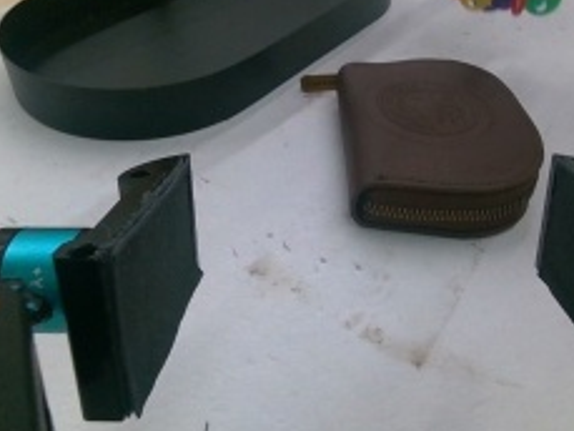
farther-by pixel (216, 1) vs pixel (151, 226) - 31cm.
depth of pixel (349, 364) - 19cm.
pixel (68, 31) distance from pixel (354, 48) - 18cm.
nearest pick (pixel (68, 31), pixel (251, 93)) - Pixel (251, 93).
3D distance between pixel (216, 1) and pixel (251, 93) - 14cm.
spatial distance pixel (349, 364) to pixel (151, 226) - 12cm.
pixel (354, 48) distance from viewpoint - 35cm.
